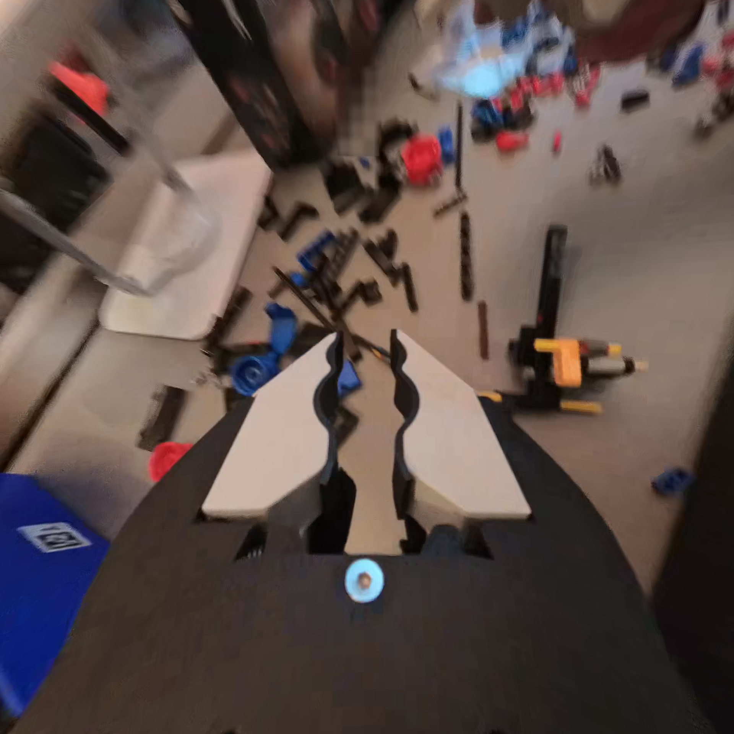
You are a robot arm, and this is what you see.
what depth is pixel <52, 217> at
approx. 39.2 in
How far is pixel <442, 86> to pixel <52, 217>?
approx. 51.6 in
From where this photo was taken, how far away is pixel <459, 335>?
approx. 8.5 in
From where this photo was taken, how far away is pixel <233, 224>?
approx. 12.7 in
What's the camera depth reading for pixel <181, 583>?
approx. 2.1 in
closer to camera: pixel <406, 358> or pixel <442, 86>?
pixel <406, 358>
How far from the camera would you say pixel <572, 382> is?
approx. 5.7 in
